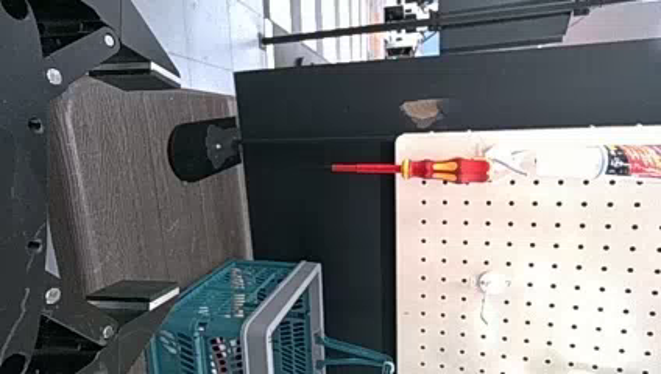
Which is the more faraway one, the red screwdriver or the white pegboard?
white pegboard

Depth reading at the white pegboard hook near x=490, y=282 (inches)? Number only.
18.9

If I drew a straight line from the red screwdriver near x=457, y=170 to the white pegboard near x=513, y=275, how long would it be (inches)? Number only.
8.2

